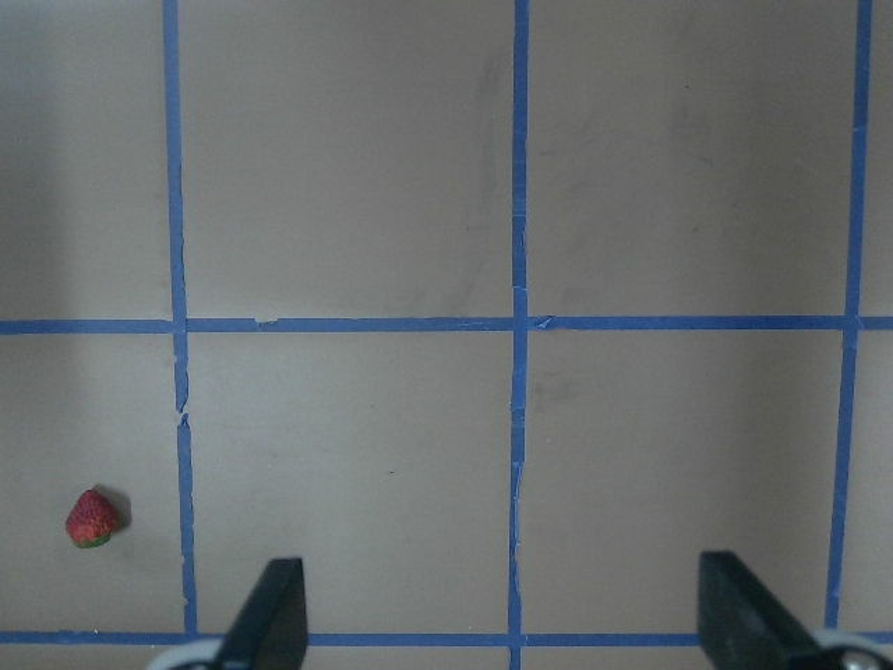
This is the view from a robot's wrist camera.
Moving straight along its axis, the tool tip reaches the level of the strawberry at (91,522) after 279mm.
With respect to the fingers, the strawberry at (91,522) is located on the left.
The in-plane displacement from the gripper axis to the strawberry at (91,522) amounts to 265mm left and 102mm down.
